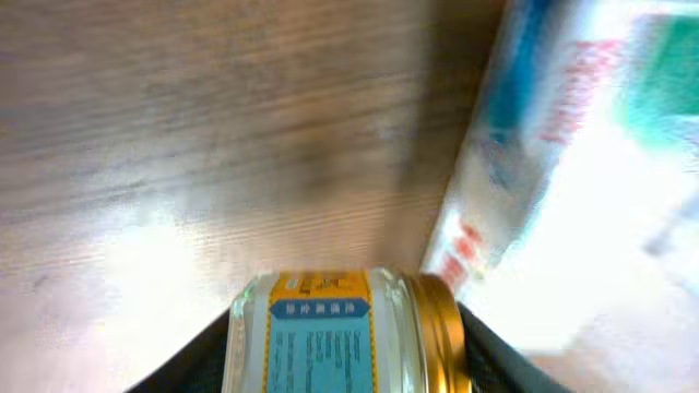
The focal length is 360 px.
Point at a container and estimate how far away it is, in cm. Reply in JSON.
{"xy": [351, 332], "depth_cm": 6.7}
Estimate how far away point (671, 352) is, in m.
0.208
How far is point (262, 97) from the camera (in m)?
0.092
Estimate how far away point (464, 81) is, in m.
0.094
